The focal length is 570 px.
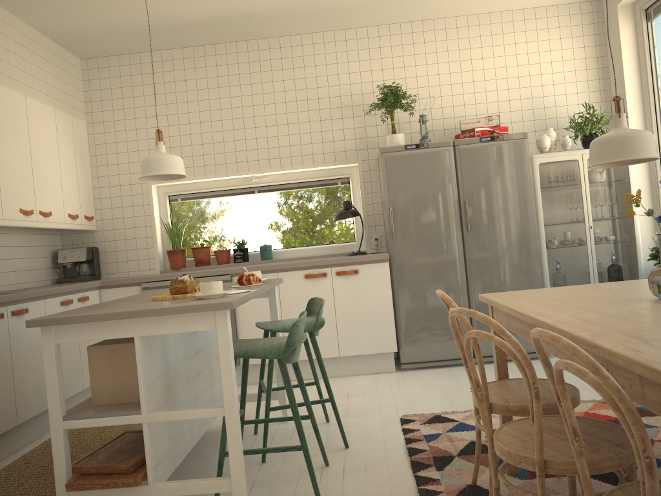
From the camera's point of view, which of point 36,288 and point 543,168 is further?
point 543,168

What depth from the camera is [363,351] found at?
4427mm

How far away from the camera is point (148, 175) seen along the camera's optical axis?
269 cm

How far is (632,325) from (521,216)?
3.07 metres

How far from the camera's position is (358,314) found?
4.43m

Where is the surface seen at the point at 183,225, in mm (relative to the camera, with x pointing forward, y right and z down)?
(5236, -1349, -171)

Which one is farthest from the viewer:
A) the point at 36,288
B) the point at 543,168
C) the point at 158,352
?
the point at 543,168

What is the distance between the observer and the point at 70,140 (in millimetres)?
4750

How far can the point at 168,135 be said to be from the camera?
16.6ft

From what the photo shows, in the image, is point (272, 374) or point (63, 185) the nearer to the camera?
point (272, 374)

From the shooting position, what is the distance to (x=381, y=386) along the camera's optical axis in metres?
4.08

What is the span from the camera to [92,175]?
509 centimetres

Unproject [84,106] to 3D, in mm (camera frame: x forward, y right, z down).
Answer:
(5088, -2189, -1222)

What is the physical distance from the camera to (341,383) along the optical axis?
4268 millimetres

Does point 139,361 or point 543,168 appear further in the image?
point 543,168

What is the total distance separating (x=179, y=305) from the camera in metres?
2.14

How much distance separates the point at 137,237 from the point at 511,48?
3650 mm

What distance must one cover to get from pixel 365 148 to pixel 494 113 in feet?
3.76

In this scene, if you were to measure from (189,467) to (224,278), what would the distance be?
5.91 feet

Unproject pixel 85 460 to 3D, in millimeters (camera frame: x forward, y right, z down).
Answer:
(2321, -993, 877)

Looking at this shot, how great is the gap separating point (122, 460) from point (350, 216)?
112 inches

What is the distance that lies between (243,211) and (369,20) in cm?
199

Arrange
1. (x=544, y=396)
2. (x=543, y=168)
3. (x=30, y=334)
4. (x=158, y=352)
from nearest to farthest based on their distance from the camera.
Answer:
(x=544, y=396) < (x=158, y=352) < (x=30, y=334) < (x=543, y=168)
